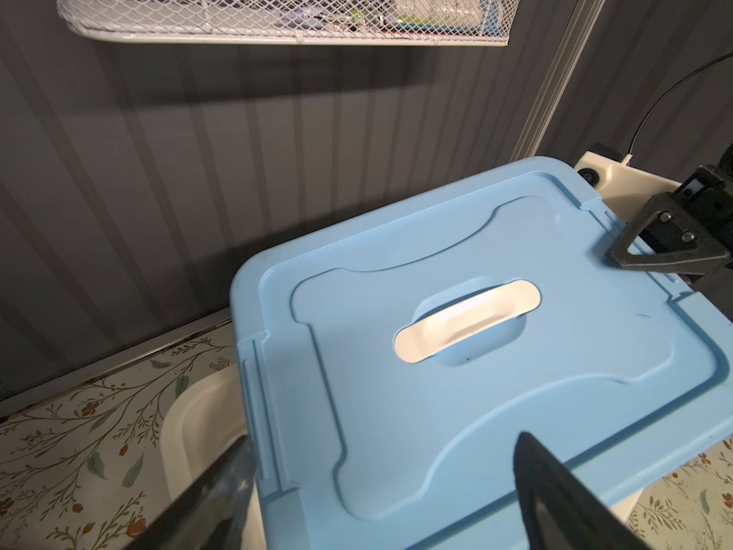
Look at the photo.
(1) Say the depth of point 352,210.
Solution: about 55.3 cm
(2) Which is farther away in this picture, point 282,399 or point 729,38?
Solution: point 729,38
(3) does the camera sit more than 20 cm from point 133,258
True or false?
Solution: true
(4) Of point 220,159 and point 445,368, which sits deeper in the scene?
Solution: point 220,159
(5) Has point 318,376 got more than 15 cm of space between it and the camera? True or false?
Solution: true
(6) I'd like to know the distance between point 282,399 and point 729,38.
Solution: about 78.2 cm
